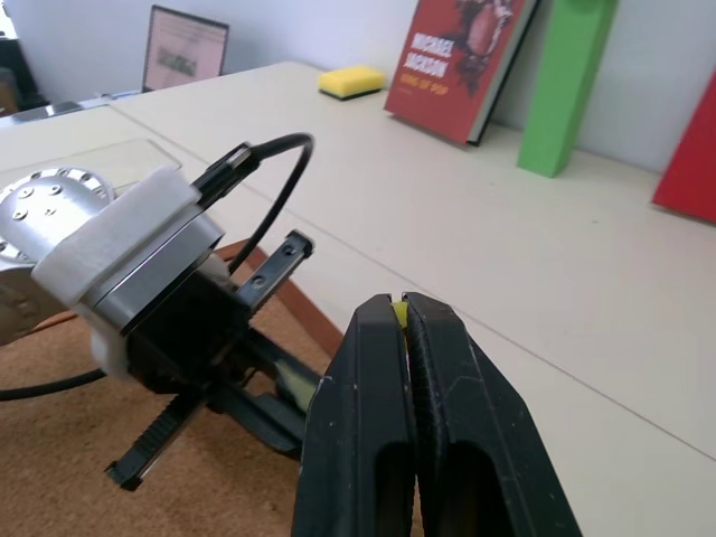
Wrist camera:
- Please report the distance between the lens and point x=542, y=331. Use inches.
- It's roughly 12.9 in from the lens.
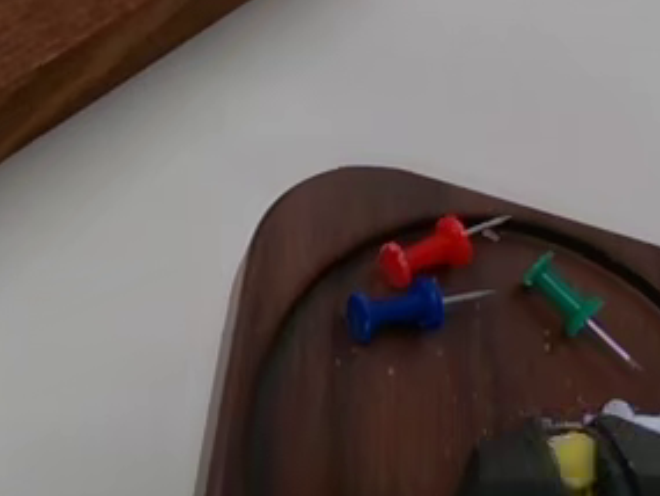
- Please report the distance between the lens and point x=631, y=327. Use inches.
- It's roughly 5.9 in from the lens.
